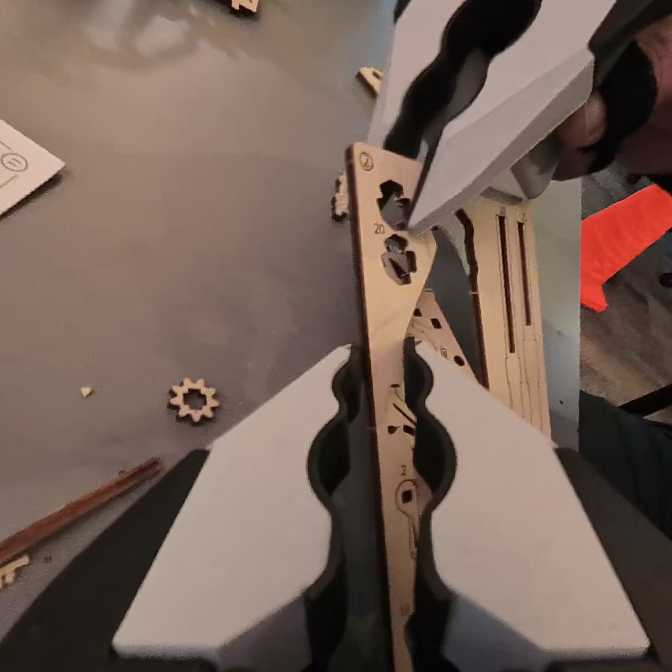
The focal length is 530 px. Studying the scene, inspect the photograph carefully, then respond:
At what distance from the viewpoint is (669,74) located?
0.180 metres

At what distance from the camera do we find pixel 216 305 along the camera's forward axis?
0.600 feet

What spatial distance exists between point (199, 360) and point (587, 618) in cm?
13.5

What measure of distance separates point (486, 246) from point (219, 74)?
5.65 inches

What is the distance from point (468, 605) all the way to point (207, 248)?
15.8cm

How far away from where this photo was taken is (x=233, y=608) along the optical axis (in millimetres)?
65

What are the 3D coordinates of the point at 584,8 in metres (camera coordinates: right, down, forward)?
(0.067, -0.086, 0.147)

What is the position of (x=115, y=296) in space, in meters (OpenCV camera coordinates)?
(-0.065, -0.010, 0.167)

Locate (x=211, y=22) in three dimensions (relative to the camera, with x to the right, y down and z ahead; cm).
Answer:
(-5.3, -13.4, 25.7)

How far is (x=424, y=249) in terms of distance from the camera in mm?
156

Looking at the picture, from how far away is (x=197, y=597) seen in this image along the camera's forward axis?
0.067 m

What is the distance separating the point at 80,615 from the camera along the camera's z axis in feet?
0.216

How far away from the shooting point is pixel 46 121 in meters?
0.186

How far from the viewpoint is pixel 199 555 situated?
73 mm

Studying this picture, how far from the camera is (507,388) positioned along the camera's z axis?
17.1 centimetres
